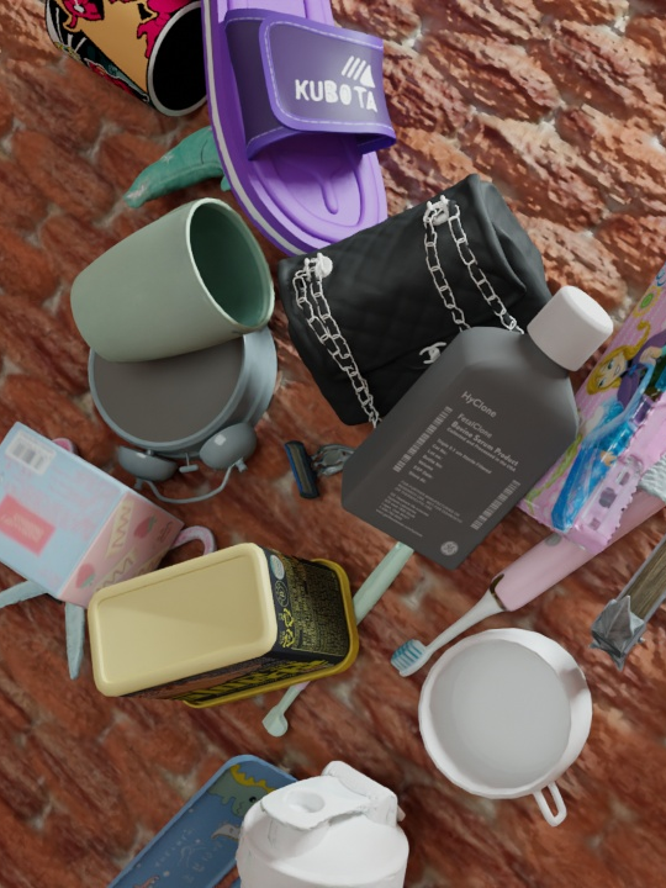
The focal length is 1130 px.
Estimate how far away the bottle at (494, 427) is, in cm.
63.6
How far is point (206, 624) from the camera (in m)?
0.65
